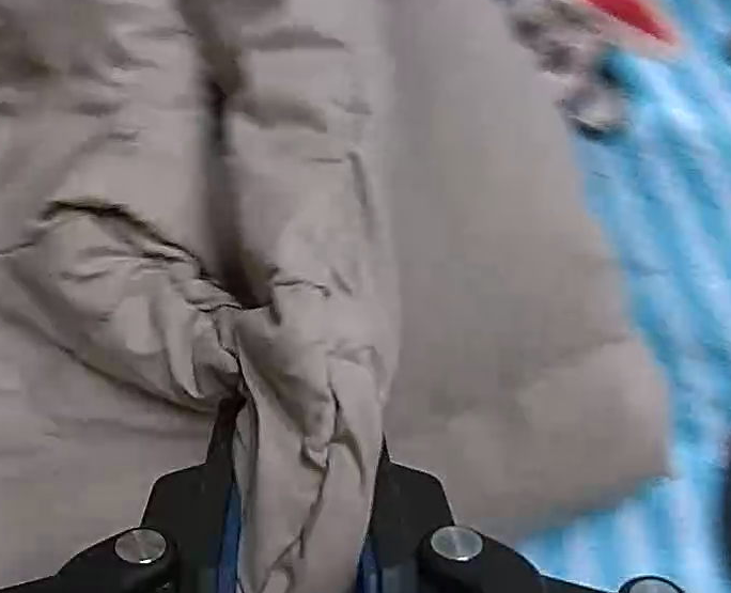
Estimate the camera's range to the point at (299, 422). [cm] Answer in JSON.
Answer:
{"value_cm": 10.1}
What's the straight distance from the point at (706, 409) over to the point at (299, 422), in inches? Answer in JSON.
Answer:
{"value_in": 4.8}
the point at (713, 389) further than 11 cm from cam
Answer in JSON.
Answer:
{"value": true}
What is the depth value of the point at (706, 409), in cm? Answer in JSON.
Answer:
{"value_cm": 16.2}
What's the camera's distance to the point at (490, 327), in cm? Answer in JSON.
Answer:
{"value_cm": 14.2}
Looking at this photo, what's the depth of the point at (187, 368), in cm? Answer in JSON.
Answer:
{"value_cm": 12.0}
